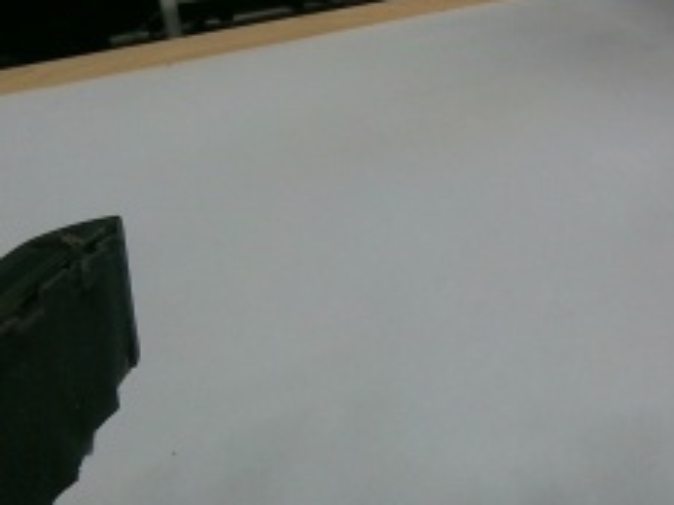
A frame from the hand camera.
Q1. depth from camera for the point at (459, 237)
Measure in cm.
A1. 24.9 cm

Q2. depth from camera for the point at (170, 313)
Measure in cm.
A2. 22.5 cm

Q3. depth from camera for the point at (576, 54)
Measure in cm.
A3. 38.3 cm

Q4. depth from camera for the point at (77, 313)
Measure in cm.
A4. 7.9 cm

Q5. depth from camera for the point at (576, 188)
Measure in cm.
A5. 27.0 cm

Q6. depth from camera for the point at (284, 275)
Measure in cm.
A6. 23.7 cm

